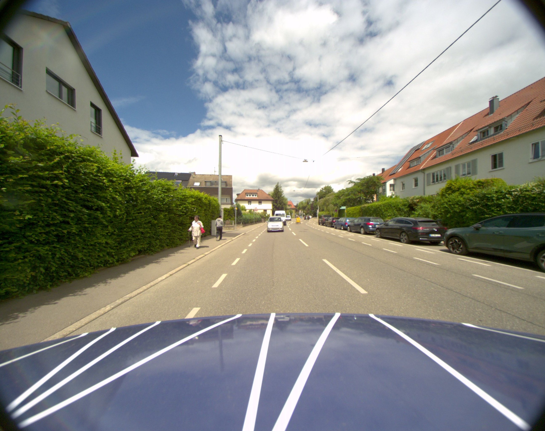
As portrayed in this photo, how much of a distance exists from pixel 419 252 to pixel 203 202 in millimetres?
11838

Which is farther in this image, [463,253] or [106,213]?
[463,253]

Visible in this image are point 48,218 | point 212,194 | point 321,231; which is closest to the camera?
point 48,218

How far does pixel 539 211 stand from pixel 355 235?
9155 mm

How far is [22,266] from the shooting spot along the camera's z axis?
11.7 feet

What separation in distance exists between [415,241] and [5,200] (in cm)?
1367

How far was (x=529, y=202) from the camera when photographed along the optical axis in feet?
26.4

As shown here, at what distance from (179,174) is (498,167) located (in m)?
44.0

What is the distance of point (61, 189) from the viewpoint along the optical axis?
397 centimetres

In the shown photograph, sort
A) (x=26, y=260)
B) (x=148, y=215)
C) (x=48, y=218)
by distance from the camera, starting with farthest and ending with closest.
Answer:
(x=148, y=215), (x=48, y=218), (x=26, y=260)

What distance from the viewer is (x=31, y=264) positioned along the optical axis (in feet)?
11.9

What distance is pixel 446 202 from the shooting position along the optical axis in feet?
40.2

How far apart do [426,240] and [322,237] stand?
246 inches

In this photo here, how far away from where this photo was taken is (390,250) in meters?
8.91

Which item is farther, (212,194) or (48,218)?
(212,194)

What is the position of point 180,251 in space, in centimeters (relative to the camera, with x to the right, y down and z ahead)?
(-446, 159, 912)

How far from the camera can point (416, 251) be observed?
8972 mm

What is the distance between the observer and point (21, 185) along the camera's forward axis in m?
3.39

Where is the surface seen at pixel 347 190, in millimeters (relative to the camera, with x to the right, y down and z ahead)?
(12451, -4489, 32313)

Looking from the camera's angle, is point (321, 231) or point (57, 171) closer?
point (57, 171)

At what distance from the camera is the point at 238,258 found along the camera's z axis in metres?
7.74

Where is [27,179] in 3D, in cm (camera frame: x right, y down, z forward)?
(-443, -69, 345)

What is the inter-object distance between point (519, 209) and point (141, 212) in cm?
1543
